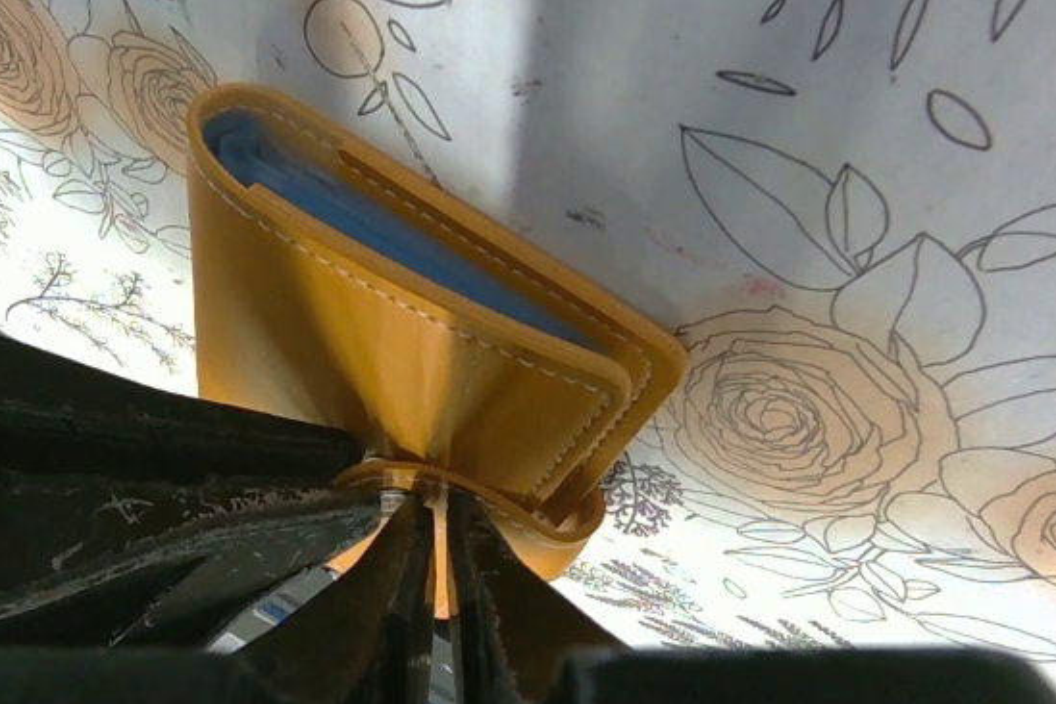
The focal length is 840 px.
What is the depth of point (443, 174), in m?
0.115
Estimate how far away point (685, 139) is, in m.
0.093
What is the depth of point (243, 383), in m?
0.151
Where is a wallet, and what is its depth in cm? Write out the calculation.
Pixel: (395, 326)
Opposite edges: (191, 213), (606, 468)
Span in the image = √((606 - 191)² + (468 - 213)²) = 487 px
Physical span ≈ 7.4 cm
Distance = focal length · physical span / span in the image = 840 · 7.4 / 487 = 12.8 cm
